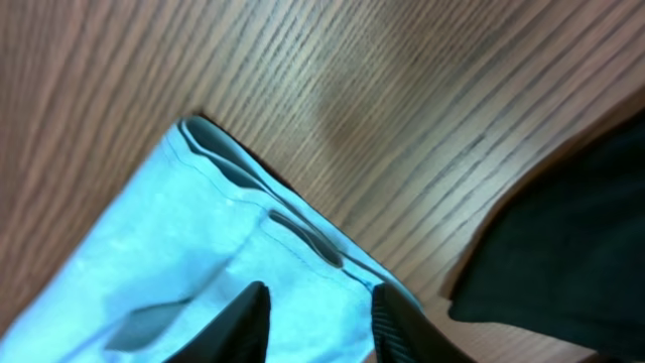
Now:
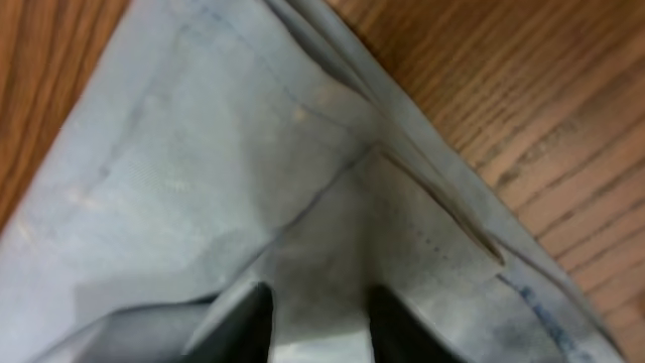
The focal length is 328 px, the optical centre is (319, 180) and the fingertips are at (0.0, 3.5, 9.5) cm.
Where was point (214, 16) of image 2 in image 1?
[184, 164]
